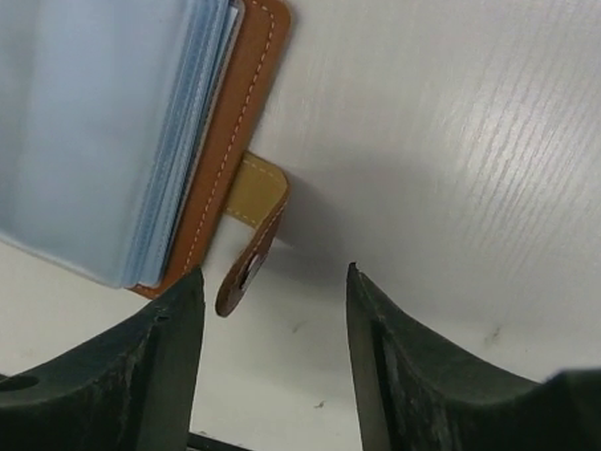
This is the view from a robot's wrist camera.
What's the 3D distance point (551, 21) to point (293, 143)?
7.0 centimeters
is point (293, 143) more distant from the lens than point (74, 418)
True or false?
true
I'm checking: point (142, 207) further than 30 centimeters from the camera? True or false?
false
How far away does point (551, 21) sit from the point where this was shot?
12.1 centimeters
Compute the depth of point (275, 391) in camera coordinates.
19.2 centimeters
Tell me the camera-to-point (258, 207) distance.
15.5 centimeters
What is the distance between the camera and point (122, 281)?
16.2 centimeters
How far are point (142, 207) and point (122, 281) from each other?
2.7 centimeters
